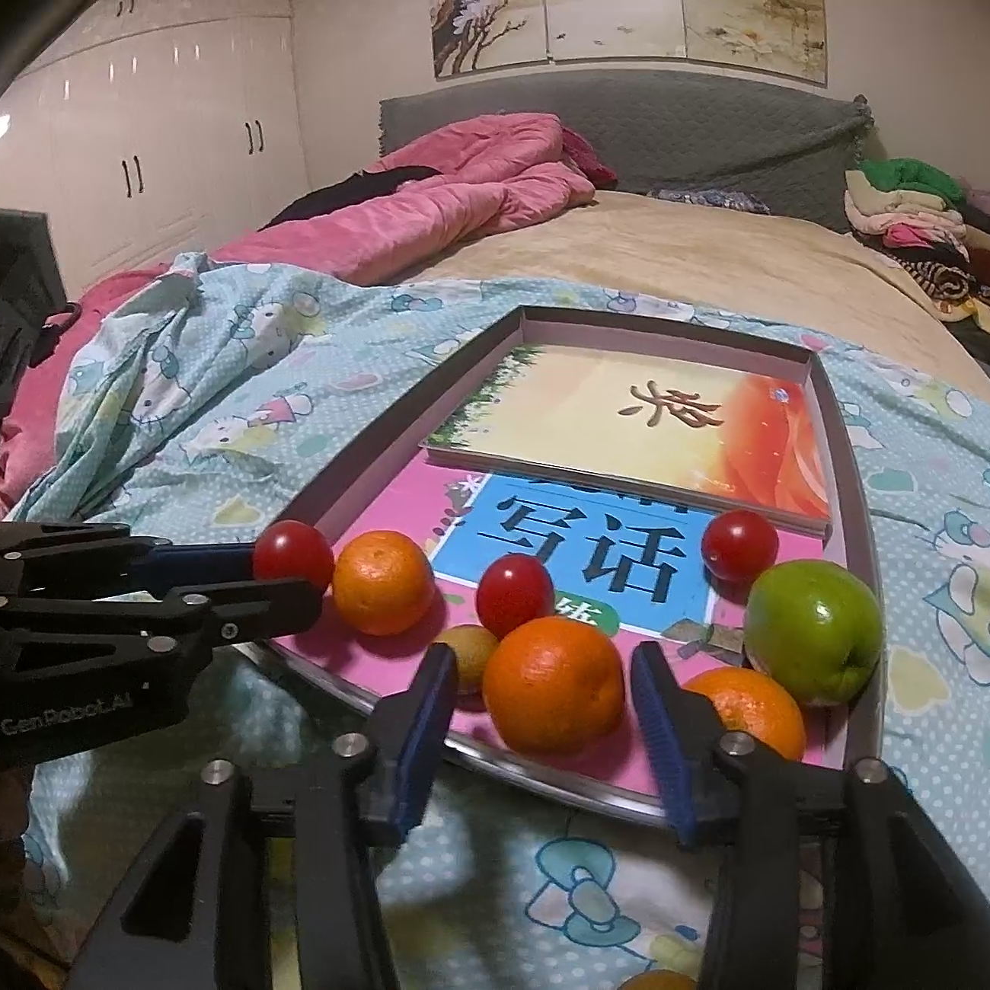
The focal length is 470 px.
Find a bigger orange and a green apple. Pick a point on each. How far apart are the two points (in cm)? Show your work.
Bigger orange: at (554, 678), depth: about 10.6 cm
Green apple: at (812, 627), depth: about 11.1 cm
Offset in the image plane: about 7.1 cm
Depth offset = 11.1 - 10.6 = 0.5 cm
Straight-line distance = sqrt(offset in the image plane^2 + depth offset^2) = sqrt(7.1^2 + 0.5^2) = 7.1 cm
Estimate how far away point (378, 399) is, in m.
0.285
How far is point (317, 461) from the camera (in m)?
0.241
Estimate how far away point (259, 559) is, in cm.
14.1
